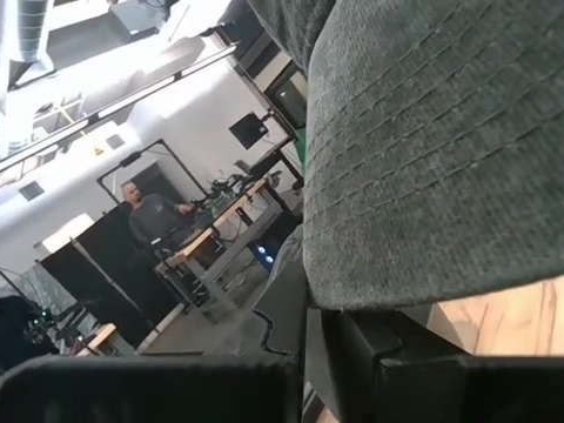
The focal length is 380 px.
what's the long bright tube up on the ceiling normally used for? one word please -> lighting
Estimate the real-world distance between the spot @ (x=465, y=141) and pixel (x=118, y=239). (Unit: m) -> about 3.80 meters
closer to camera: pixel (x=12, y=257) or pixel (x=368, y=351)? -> pixel (x=368, y=351)
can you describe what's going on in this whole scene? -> the view is tilted and shows a workshop or lab-like room with white walls and ducting overhead. a big piece of grey ribbed fabric fills the upper right, with dark gripper parts along the bottom. in the background a man in dark clothes is by a wooden-topped workbench with equipment on it.
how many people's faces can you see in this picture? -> just one face is visible.
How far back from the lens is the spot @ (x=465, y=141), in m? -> about 0.07 meters
